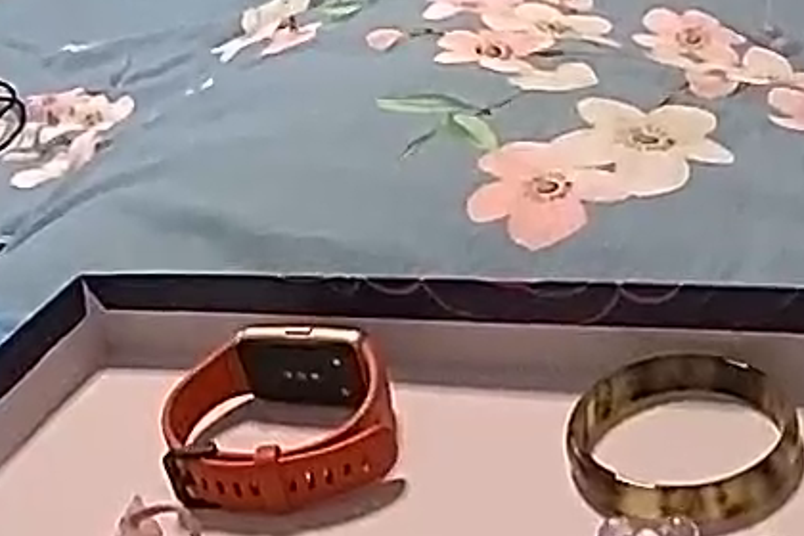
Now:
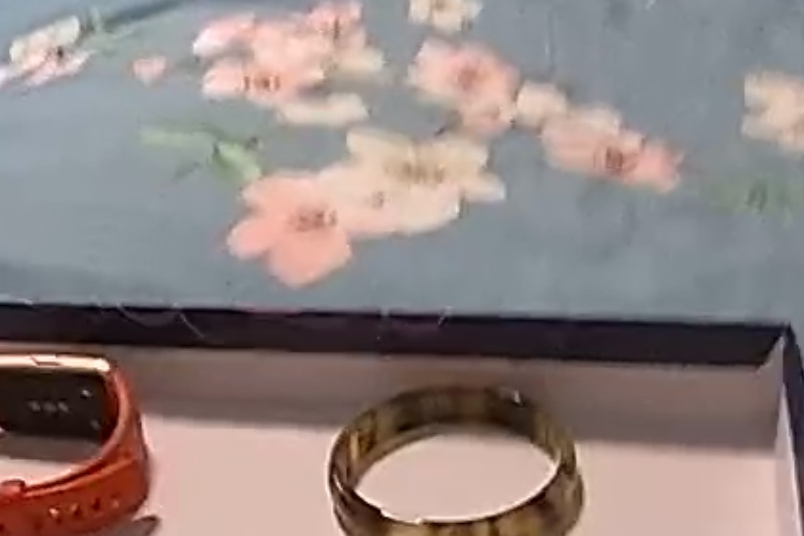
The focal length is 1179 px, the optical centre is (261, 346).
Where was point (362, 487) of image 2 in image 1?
[598, 452]
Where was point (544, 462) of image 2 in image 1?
[769, 429]
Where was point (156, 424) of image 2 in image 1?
[402, 391]
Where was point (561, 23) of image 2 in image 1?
out of view
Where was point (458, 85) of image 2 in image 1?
[684, 48]
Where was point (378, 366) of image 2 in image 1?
[613, 336]
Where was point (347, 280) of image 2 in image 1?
[583, 247]
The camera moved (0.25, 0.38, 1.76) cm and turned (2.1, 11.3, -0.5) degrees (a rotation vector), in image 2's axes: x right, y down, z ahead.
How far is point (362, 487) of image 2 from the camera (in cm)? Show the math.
In image 1: (598, 452)
Lens distortion: too large to triangulate
Depth ≈ 29.5 cm
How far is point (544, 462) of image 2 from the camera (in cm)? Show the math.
In image 1: (769, 429)
Lens distortion: too large to triangulate
Depth ≈ 29.4 cm
